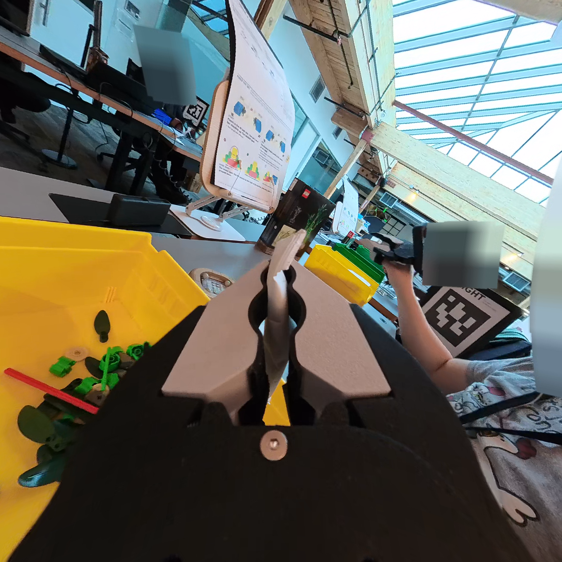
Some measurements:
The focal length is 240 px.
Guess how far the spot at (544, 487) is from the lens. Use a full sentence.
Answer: The range from the camera to the spot at (544, 487) is 27.6 cm.
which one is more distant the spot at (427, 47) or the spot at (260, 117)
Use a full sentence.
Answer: Out of the spot at (427, 47) and the spot at (260, 117), the one further from the camera is the spot at (427, 47).
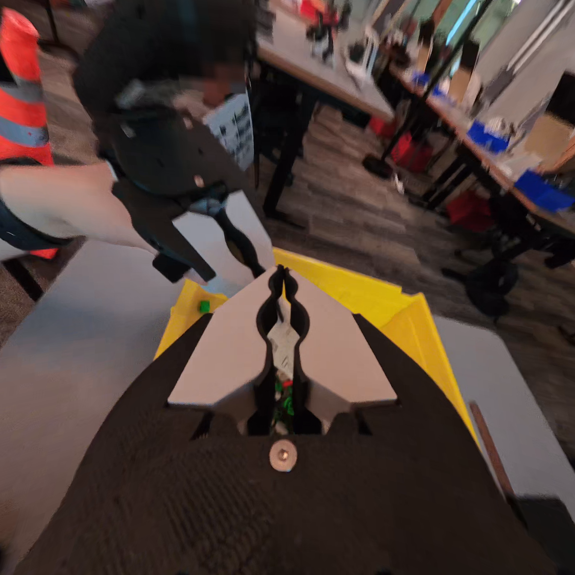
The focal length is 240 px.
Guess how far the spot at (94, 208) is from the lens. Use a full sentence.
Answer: The range from the camera to the spot at (94, 208) is 16.5 cm.
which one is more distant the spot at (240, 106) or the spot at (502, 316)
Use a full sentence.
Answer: Out of the spot at (240, 106) and the spot at (502, 316), the one further from the camera is the spot at (502, 316).
